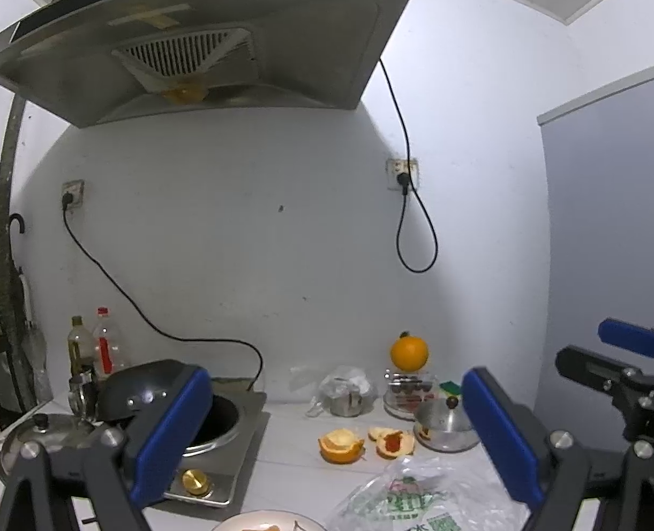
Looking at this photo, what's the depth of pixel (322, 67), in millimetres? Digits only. 660
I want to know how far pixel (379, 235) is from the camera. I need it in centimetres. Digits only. 88.4
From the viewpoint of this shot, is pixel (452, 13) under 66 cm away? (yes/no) No.
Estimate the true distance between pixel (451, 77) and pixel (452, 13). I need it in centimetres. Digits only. 33.1
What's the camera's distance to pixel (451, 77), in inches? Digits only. 35.0
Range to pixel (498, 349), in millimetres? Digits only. 932
